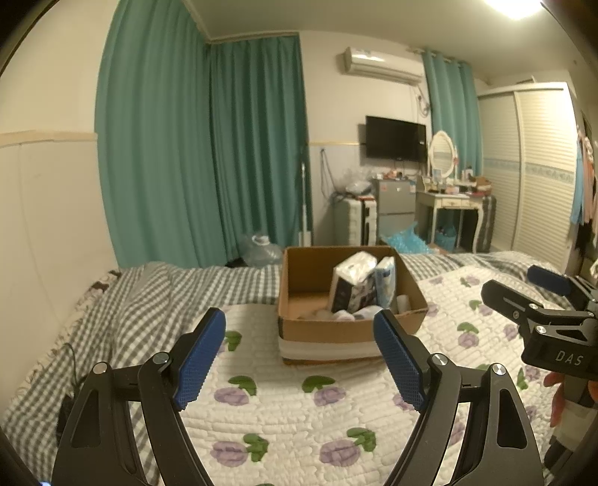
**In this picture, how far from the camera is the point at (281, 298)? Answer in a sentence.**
The estimated depth of the point at (281, 298) from the camera is 12.5 in.

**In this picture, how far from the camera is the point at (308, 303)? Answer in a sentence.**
The estimated depth of the point at (308, 303) from the camera is 17.9 in.

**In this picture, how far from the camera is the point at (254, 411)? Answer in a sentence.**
The estimated depth of the point at (254, 411) from the camera is 9.9 in.

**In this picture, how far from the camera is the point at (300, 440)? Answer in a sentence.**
The estimated depth of the point at (300, 440) from the camera is 8.2 in.

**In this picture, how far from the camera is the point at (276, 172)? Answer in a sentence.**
The estimated depth of the point at (276, 172) from the camera is 84.5 in.

